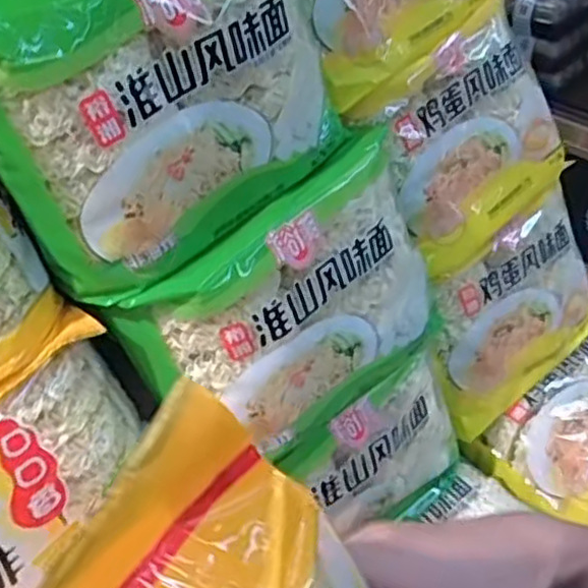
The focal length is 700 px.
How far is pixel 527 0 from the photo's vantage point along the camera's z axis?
156.4cm

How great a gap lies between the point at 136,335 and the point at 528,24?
146.7 cm

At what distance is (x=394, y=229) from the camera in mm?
494

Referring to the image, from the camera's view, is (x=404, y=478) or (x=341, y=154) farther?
(x=404, y=478)

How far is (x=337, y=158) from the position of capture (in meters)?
0.472

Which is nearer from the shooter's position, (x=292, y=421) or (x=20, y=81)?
(x=20, y=81)

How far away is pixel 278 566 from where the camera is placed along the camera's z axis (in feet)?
0.732

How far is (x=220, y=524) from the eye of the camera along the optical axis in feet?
0.733

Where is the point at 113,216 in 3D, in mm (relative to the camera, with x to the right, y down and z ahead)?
(-100, -43, 383)

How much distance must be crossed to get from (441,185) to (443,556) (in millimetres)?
298

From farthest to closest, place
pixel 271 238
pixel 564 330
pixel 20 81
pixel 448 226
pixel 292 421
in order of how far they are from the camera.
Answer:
pixel 564 330 > pixel 448 226 > pixel 292 421 > pixel 271 238 > pixel 20 81

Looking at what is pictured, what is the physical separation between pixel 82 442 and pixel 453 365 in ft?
1.076

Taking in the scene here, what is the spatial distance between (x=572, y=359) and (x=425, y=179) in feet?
0.842

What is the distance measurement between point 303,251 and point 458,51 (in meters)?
0.227

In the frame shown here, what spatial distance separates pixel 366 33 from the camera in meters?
0.502

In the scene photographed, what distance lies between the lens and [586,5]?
1463 millimetres

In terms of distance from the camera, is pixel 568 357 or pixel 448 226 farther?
pixel 568 357

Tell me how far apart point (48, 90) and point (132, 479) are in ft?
0.758

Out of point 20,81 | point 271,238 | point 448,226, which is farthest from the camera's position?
point 448,226

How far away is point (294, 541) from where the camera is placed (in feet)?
0.753

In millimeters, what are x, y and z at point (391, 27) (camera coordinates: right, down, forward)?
(73, -199, 508)

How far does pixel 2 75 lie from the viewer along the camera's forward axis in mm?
323

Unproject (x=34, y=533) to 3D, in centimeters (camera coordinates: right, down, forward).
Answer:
(-14.4, 13.2, 39.9)
